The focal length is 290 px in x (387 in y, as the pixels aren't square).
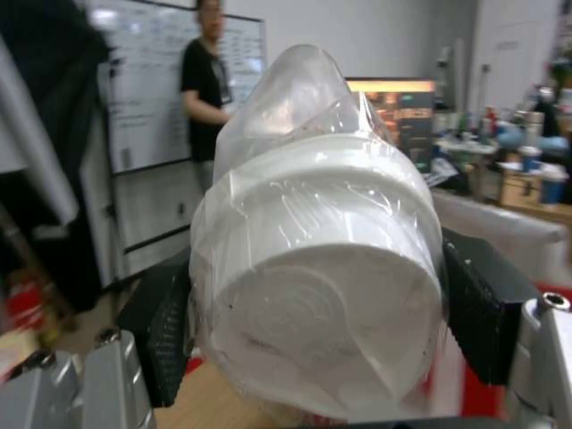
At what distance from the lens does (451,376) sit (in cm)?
25.0

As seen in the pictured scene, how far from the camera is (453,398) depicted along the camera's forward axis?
24.9 centimetres

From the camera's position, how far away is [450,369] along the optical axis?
0.250 metres

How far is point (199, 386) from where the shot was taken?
22.68 inches

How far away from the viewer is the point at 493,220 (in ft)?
1.342

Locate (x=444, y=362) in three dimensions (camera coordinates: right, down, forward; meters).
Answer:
(0.140, 0.095, 0.253)

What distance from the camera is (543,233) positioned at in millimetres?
358

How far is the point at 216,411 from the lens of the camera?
53.0 cm

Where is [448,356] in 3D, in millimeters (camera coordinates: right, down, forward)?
(142, 90, 251)

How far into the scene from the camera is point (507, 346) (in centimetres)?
8.3

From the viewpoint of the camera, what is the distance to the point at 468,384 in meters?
0.283
